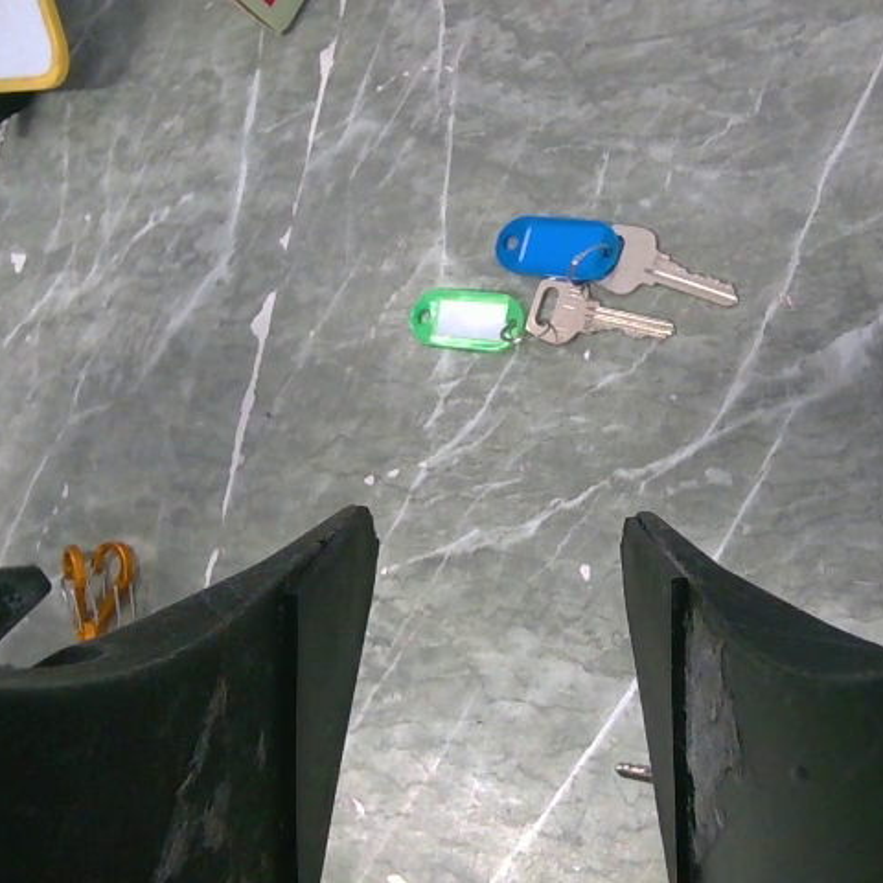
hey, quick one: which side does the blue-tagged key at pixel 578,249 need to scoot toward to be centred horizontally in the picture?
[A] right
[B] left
B

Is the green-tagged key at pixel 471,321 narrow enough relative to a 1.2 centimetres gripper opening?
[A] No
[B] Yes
A

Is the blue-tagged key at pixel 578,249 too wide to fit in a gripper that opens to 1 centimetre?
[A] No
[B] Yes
B

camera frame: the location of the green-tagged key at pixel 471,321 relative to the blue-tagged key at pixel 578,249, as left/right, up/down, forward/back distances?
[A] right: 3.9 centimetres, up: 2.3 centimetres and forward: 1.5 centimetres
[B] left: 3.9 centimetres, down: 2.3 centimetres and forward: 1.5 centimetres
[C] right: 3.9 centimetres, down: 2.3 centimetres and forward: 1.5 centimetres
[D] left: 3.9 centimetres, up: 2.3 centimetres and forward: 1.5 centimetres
B

